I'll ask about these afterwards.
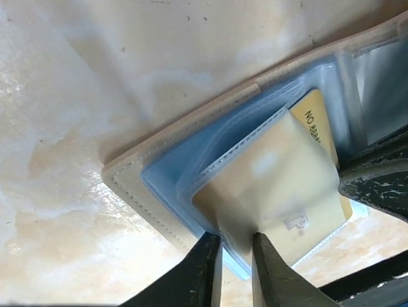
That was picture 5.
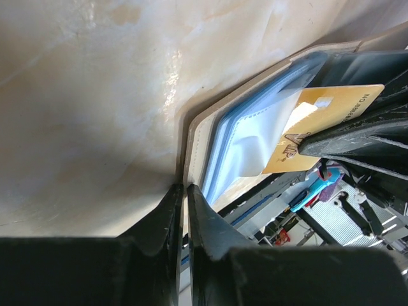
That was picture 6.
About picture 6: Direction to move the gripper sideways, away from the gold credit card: left.
